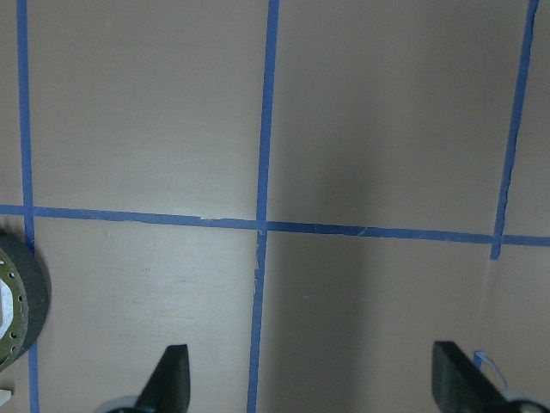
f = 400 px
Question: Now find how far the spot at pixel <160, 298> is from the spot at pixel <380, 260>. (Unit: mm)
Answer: 235

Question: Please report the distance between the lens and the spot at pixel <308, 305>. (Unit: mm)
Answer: 423

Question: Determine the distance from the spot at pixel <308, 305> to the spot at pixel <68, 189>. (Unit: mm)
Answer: 275

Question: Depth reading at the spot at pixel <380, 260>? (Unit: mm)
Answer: 415

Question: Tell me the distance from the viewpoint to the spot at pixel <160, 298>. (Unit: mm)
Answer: 423

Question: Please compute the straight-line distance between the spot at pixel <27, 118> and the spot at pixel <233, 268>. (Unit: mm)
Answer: 255

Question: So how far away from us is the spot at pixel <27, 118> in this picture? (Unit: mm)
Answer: 396

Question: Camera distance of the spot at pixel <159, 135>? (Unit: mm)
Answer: 397

